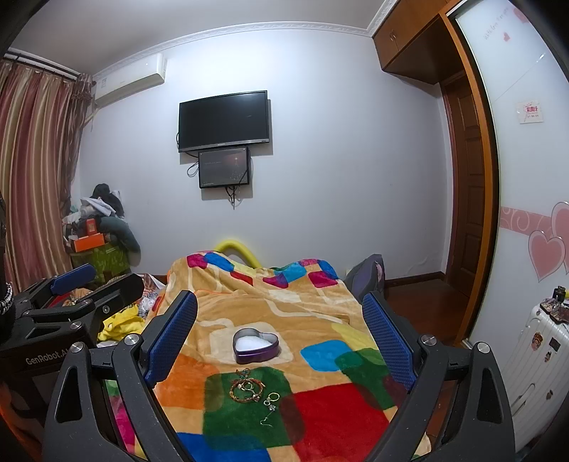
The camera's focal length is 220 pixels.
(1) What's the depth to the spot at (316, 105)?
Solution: 5.0 feet.
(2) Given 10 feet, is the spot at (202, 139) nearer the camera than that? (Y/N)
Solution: Y.
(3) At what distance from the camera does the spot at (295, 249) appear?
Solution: 5.8 feet.
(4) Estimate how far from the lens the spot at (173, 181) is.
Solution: 5.4 feet.
